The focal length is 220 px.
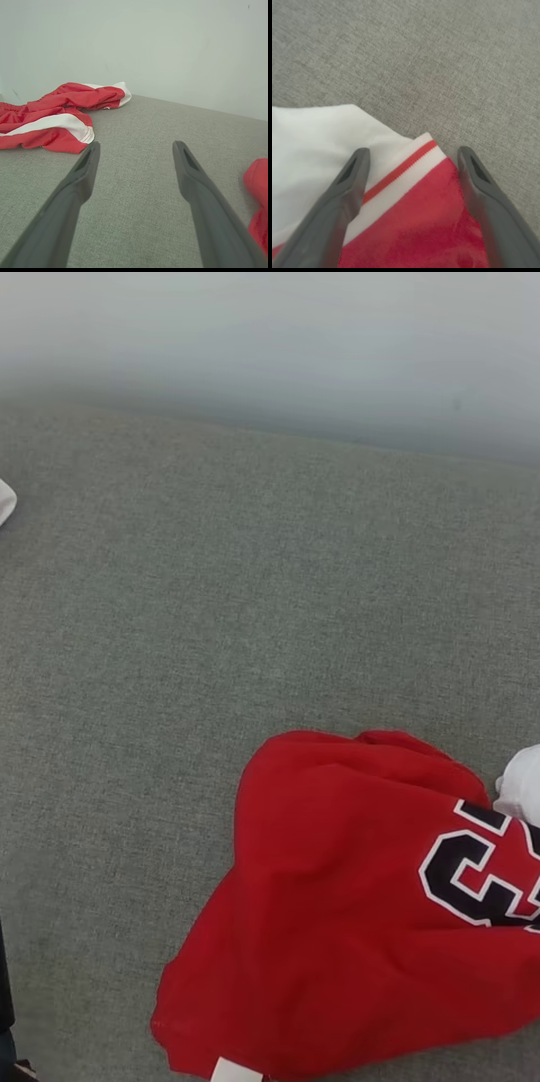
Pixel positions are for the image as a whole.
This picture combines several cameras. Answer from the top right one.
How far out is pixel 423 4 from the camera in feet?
0.437

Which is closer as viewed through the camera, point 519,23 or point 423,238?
point 423,238

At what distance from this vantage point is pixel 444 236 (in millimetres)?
99

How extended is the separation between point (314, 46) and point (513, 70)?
0.110 meters

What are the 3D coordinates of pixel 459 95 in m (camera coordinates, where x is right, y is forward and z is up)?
(0.029, 0.118, 0.020)

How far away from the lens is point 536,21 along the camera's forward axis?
0.470ft

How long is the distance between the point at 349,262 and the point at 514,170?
0.090 m

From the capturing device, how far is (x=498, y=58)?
0.128 meters

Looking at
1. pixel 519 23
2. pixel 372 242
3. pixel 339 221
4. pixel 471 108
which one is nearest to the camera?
pixel 339 221

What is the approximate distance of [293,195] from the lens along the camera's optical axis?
0.097 metres

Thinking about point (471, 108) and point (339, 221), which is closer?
point (339, 221)

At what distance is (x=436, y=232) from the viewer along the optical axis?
9.9 cm

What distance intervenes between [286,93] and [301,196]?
0.049 meters

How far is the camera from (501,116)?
11.7 centimetres

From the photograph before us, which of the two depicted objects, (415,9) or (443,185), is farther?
(415,9)

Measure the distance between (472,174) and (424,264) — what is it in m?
0.047

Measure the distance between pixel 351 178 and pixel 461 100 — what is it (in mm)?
69

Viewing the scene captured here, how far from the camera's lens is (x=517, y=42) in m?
0.135

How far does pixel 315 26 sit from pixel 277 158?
2.77 inches

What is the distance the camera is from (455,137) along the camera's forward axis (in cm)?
11.1

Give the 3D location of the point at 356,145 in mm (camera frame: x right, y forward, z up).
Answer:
(-23, 104, -5)

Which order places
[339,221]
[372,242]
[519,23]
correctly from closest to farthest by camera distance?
[339,221]
[372,242]
[519,23]

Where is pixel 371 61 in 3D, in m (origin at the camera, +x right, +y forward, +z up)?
(-0.018, 0.118, 0.038)
